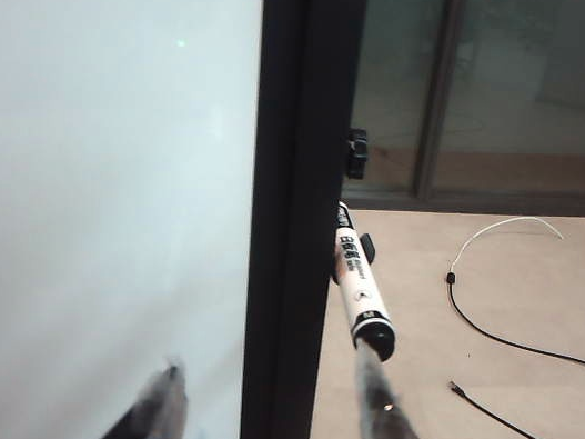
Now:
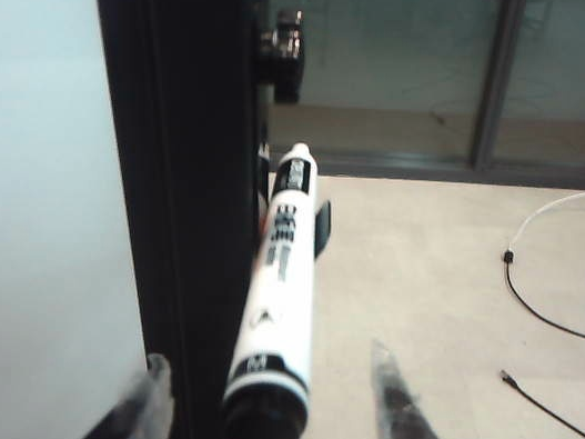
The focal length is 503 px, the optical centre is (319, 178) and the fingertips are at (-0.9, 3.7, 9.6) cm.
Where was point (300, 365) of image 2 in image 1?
[387, 315]
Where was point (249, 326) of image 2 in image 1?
[354, 300]
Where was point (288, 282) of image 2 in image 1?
[366, 278]
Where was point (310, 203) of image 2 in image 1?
[355, 234]
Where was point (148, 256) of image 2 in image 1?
[262, 271]
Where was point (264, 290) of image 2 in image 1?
[355, 283]
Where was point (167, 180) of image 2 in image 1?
[290, 223]
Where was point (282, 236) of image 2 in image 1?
[351, 254]
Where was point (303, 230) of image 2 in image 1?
[360, 250]
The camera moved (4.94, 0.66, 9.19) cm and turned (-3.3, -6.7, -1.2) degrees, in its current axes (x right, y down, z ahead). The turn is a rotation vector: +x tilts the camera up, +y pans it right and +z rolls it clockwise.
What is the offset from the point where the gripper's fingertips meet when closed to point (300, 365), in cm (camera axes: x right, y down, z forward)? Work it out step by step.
In image 1: (387, 315)
Lens distortion: small
Without the rotation = (387, 315) rotated by (3.3, 6.7, 1.2) degrees = (444, 289)
Disparity in x = 444 - 300 = 144 px
Pixels from centre = 444 - 319 = 125 px
Depth = (focal length × move right - pixels from centre × move ahead) / disparity = (503 × 4.94 - 125 × 9.19) / 144 = (2484.82 - 1148.75) / 144 = 1336.07 / 144 = 9.3 cm
Right of the camera = (x - centre x) × depth / focal length = (300 - 319) × 9.3 / 503 = -0.4 cm
Down from the camera = (y - centre y) × depth / focal length = (365 - 178) × 9.3 / 503 = 3.5 cm
Offset = (right, down, depth) - fingertips = (-0.4, 3.5, 9.3) - (-0.9, 3.7, 9.6) = (0.5, -0.2, -0.3) cm
Between the fingers? yes
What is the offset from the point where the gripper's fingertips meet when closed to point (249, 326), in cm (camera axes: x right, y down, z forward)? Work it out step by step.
In image 1: (354, 300)
Lens distortion: small
Without the rotation = (354, 300) rotated by (3.3, 6.7, 1.2) degrees = (411, 273)
Disparity in x = 411 - 249 = 162 px
Pixels from centre = 411 - 319 = 92 px
Depth = (focal length × move right - pixels from centre × move ahead) / disparity = (503 × 4.94 - 92 × 9.19) / 162 = (2484.82 - 845.48) / 162 = 1639.34 / 162 = 10.1 cm
Right of the camera = (x - centre x) × depth / focal length = (249 - 319) × 10.1 / 503 = -1.4 cm
Down from the camera = (y - centre y) × depth / focal length = (326 - 178) × 10.1 / 503 = 3.0 cm
Offset = (right, down, depth) - fingertips = (-1.4, 3.0, 10.1) - (-0.9, 3.7, 9.6) = (-0.5, -0.7, 0.5) cm
Between the fingers? maybe
